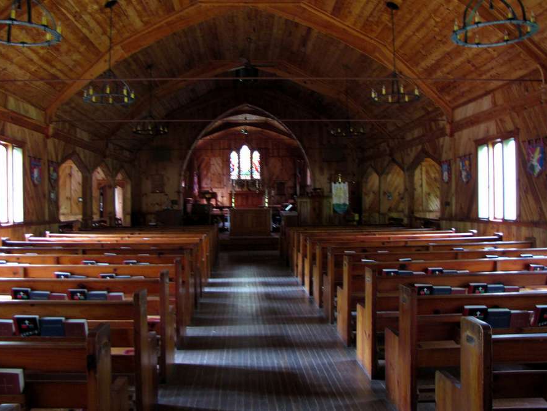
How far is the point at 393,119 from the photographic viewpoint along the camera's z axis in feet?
52.4

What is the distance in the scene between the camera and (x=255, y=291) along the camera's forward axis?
29.5ft

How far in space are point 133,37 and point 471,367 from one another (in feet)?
33.7

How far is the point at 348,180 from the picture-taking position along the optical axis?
69.5ft

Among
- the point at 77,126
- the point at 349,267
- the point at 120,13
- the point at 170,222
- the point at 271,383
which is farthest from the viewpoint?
the point at 170,222

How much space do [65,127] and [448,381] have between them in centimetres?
1264

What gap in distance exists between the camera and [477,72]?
9.95 m

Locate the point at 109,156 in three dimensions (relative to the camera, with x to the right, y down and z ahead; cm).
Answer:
(-569, -171, 1715)

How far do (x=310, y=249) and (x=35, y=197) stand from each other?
21.7 ft

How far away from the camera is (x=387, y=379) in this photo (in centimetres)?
409

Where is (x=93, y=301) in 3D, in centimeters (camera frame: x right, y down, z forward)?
(-123, 65, 337)

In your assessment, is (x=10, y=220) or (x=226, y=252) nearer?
(x=10, y=220)

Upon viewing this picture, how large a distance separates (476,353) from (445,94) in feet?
34.7

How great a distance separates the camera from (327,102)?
63.7 feet

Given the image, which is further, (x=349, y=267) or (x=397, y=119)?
(x=397, y=119)

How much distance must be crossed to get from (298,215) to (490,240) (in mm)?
9585

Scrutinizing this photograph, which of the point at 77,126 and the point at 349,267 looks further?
the point at 77,126

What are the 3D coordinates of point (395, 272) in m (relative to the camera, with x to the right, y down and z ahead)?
(1.29, 0.70, 5.31)

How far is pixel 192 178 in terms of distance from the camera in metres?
27.4

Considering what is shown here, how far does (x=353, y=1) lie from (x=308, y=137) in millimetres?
11062

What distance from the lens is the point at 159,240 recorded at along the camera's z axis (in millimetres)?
8878

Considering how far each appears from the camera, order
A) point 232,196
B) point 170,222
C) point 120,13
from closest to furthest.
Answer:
point 120,13
point 170,222
point 232,196

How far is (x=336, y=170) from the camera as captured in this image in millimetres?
21173
